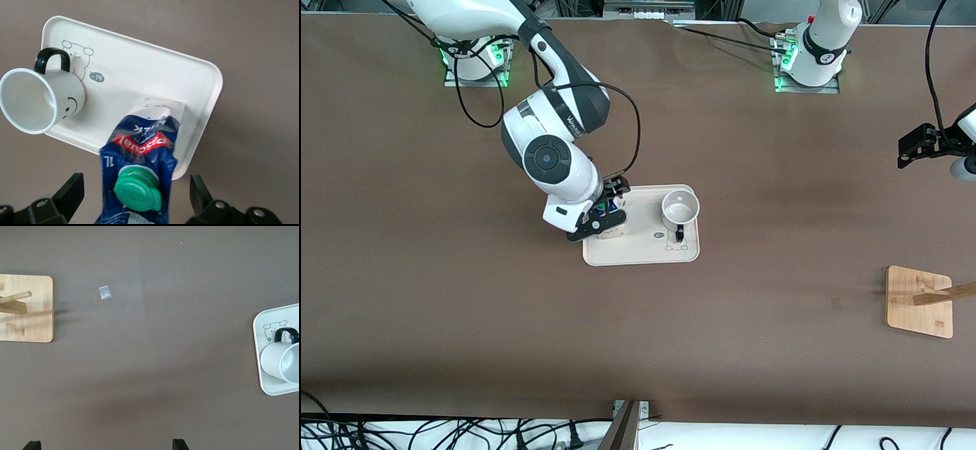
Expressed in the hand's own frame, the displacement to the small scrap at (103, 293) is 34 millimetres left, 193 millimetres up and 393 millimetres forward.
